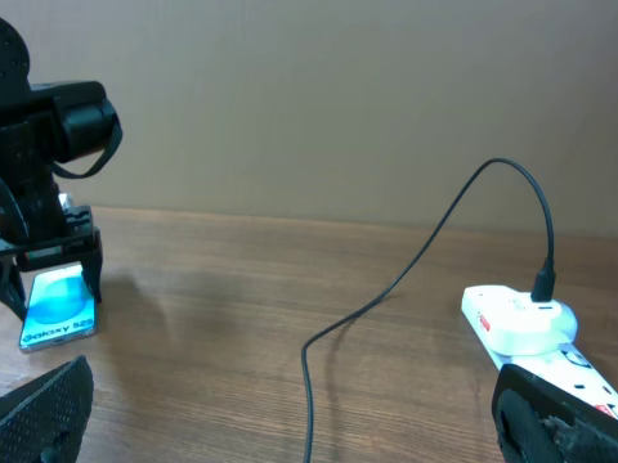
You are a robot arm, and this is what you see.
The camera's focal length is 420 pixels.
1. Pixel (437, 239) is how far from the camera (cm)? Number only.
57.3
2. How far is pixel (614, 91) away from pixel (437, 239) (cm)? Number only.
26.7
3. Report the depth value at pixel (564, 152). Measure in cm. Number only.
54.0
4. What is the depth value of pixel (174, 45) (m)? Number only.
0.570
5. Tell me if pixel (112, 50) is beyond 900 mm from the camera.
no
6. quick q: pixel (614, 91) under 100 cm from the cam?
yes
